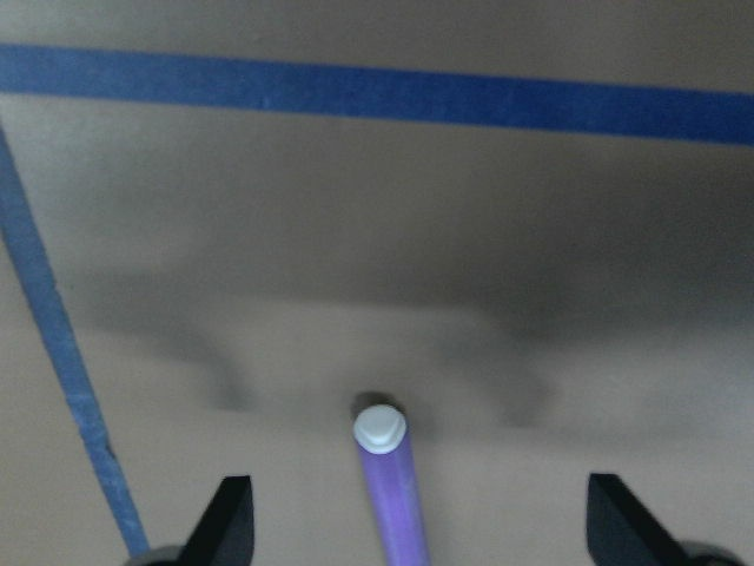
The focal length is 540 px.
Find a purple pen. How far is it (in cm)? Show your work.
Position in the image: (390, 491)
Edges: (368, 490), (416, 483)
Size in the image = √((416 - 368)² + (490 - 483)²) = 49 px
True size ≈ 1.5 cm
Depth = focal length × true size / size in the image = 540 × 1.5 / 49 = 16.5 cm
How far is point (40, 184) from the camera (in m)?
0.127
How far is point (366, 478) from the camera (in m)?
0.172
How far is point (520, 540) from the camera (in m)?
0.197
